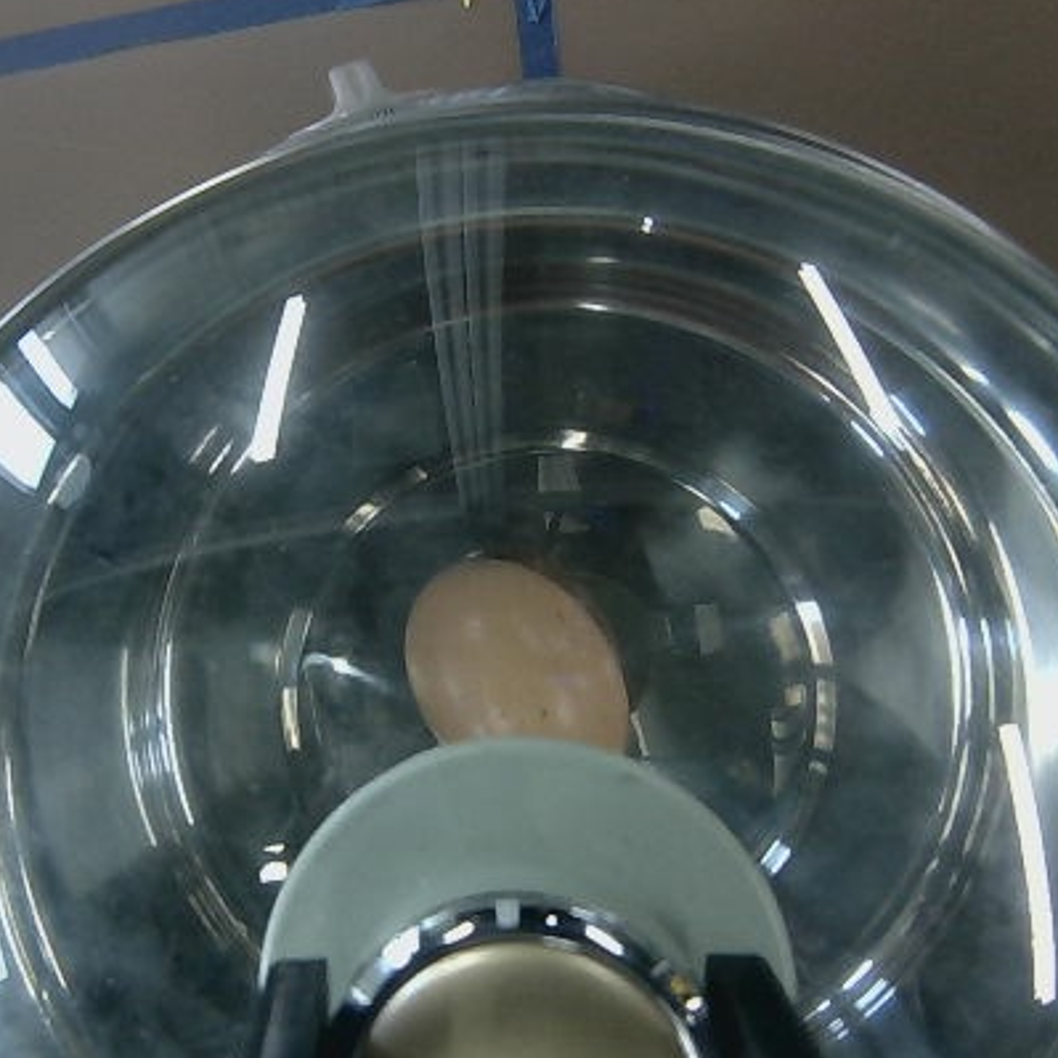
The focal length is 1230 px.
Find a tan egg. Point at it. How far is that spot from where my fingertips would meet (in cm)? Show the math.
Where the fingertips would meet: at (515, 1028), depth ≈ 16.0 cm
Tan egg: at (507, 656), depth ≈ 26.6 cm
Forward = object depth − fingertip depth = 26.6 − 16.0 = 10.6 cm
Right of the fingertips ≈ 0.6 cm
Down from the fingertips ≈ -4.1 cm
Distance = √(forward² + right² + down²) = √(10.6² + 0.6² + (-4.1)²) = 11.4 cm
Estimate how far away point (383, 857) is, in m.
0.158
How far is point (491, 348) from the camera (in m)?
0.258
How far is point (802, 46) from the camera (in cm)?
31.1
